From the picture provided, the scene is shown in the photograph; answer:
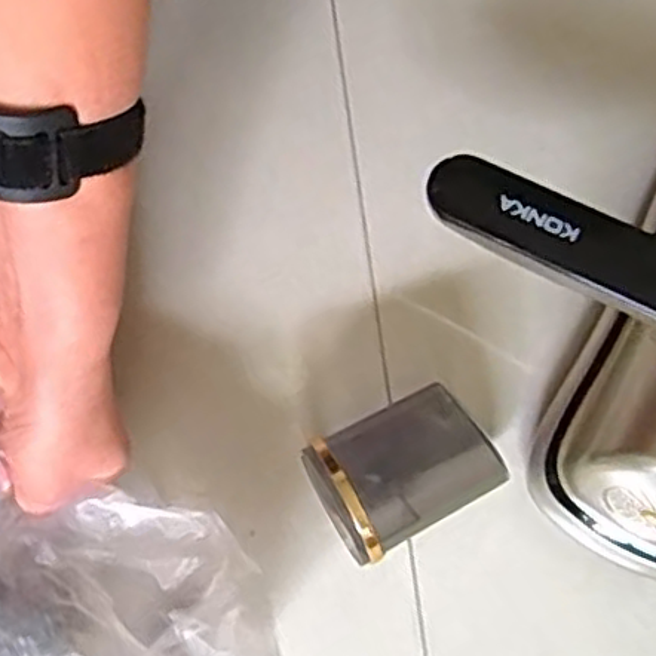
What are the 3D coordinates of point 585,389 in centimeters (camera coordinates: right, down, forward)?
(12.9, 3.1, 46.1)

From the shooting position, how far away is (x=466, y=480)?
0.462m

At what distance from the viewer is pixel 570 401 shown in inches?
18.63

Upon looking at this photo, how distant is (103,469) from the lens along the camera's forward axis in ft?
1.307

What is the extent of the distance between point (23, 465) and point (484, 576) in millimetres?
249

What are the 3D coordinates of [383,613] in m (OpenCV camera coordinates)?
(0.028, 0.149, 0.473)

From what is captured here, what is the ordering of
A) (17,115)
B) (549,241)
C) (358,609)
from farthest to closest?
1. (358,609)
2. (549,241)
3. (17,115)

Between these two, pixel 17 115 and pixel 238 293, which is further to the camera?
pixel 238 293

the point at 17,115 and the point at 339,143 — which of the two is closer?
the point at 17,115

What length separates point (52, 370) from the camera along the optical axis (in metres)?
0.356

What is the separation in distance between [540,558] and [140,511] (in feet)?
0.709

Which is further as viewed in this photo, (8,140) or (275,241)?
(275,241)

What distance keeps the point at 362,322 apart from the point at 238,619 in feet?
0.578

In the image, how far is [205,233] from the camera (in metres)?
0.500

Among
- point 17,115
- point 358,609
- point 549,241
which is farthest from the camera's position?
point 358,609

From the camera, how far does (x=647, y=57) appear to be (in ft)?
1.753

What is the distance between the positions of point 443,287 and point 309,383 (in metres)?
0.091

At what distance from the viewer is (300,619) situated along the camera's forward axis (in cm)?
46.6

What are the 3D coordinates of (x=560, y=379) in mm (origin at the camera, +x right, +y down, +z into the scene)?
(121, 27, 479)

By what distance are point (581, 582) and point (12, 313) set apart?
32.3 centimetres

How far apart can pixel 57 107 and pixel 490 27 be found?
1.049 ft

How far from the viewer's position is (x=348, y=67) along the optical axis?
1.713 feet

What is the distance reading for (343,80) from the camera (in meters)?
0.521
